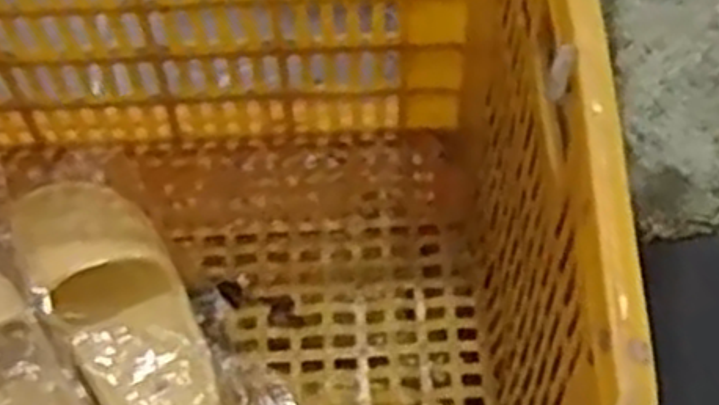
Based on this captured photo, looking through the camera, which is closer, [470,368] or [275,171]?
[470,368]

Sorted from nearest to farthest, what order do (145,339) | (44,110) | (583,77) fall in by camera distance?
(583,77), (145,339), (44,110)

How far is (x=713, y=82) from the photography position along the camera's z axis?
20.60 inches

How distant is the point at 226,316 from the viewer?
901 millimetres

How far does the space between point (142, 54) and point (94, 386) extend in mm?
263

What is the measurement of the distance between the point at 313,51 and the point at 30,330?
0.302 m

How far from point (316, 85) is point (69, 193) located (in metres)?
0.218

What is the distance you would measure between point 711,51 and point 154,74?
0.516 metres

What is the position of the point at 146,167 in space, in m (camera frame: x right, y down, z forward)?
(-0.181, -0.030, 0.973)

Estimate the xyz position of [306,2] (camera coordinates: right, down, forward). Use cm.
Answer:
(-3.9, -15.1, 85.3)

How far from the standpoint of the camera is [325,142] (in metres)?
0.996

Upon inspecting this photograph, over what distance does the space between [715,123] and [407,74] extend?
42.9cm

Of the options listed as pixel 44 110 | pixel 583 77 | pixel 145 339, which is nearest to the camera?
pixel 583 77

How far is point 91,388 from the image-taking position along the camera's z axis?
0.820 m

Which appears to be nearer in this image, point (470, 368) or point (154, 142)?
point (470, 368)

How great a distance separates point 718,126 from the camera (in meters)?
0.521

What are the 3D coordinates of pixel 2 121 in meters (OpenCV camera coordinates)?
(-0.297, -0.067, 0.963)

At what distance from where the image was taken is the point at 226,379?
2.708 feet

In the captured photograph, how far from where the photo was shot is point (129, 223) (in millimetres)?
899

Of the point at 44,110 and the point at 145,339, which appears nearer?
the point at 145,339

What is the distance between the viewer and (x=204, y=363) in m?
0.827

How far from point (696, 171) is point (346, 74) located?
0.453m

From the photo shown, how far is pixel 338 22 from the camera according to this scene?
0.875 metres
